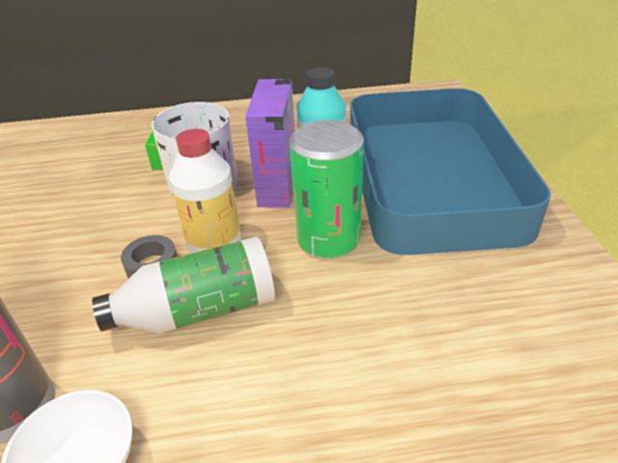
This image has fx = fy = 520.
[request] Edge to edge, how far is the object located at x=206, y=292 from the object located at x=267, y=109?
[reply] 10.2 cm
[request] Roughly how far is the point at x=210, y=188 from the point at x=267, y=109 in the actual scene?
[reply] 10.8 cm
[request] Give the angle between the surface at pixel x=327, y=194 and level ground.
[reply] 90°
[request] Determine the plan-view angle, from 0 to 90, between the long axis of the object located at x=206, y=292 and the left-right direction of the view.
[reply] 20°
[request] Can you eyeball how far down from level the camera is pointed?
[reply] 40°
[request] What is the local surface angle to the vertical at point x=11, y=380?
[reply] 0°
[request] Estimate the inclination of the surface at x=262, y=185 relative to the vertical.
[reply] 0°
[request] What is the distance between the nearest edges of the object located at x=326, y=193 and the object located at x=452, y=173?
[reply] 1.3 cm
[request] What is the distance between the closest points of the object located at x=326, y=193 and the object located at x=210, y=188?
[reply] 5.8 cm
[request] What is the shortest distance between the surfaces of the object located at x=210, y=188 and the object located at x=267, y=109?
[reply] 4.0 cm
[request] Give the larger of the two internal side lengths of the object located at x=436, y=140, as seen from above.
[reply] 25.9 cm
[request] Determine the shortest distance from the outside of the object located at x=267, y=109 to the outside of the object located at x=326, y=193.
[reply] 3.7 cm
